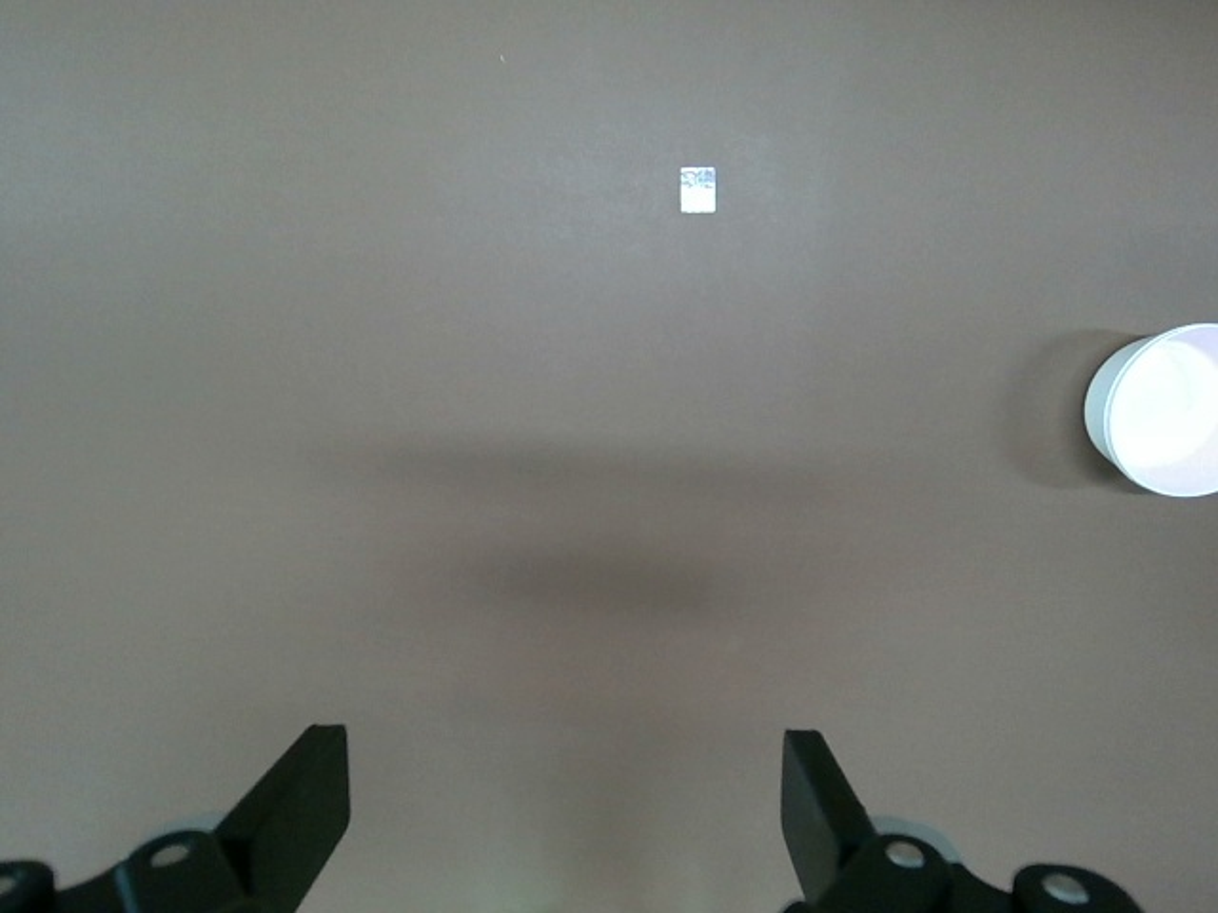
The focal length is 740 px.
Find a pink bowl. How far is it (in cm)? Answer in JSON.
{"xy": [1165, 409], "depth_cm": 52.3}
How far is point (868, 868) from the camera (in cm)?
10.2
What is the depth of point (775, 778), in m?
0.62
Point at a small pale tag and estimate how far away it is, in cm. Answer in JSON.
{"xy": [699, 193], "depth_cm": 51.3}
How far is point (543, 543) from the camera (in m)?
0.58
